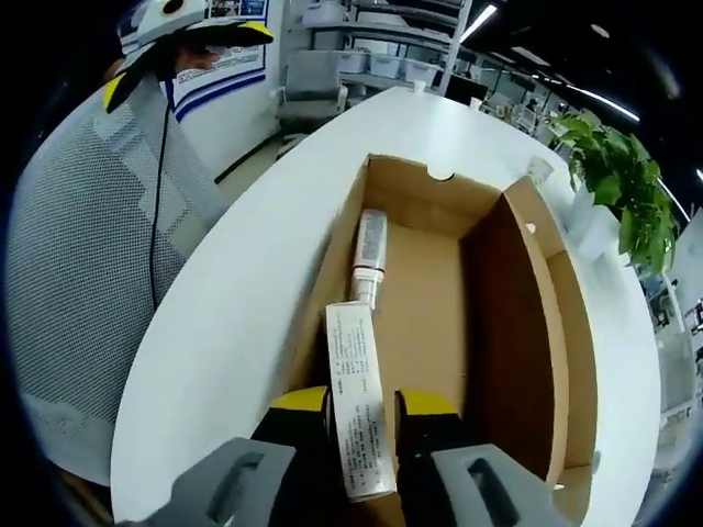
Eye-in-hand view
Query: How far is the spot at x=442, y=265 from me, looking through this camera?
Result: 9.8 inches
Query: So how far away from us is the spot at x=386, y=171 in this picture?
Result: 8.6 inches
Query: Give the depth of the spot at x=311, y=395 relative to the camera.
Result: 3.8 inches
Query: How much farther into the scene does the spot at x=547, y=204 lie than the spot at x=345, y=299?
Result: 8.3 inches
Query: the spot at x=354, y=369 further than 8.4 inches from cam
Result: No
